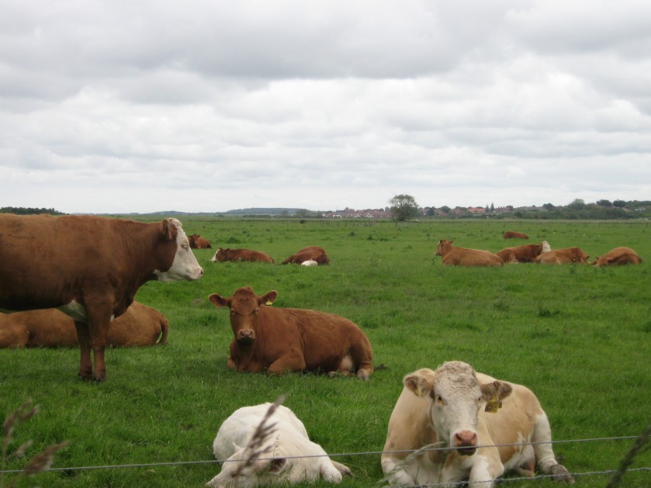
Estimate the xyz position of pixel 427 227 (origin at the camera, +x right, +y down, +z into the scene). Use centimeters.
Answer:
(999, -158, 7233)

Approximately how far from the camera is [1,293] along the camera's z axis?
351 inches

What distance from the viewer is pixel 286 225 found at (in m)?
78.8

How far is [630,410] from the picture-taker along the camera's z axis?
9131mm

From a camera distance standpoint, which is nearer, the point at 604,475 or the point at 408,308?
the point at 604,475

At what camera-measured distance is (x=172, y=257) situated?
1077 centimetres

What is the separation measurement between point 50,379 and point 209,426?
2659mm

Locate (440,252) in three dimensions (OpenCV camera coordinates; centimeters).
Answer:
(458, 35, 2953)

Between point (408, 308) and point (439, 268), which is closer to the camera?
point (408, 308)

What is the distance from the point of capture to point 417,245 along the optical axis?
39988 millimetres

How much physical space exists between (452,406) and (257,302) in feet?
18.9

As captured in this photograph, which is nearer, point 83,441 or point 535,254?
point 83,441

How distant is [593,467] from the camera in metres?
7.17

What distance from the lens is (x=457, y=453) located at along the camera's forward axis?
20.0 ft

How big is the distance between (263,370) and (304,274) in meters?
11.4

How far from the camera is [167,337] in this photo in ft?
43.6

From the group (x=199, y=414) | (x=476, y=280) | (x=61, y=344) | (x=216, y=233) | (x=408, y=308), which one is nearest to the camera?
(x=199, y=414)

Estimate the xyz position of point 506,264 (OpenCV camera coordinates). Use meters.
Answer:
(6.68, 0.75, 27.41)

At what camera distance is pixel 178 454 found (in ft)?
22.4

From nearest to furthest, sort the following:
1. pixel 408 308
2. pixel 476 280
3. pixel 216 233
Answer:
pixel 408 308 < pixel 476 280 < pixel 216 233

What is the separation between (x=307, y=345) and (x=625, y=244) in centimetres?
3599

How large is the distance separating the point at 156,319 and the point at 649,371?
819cm

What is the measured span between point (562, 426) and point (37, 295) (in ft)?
21.3
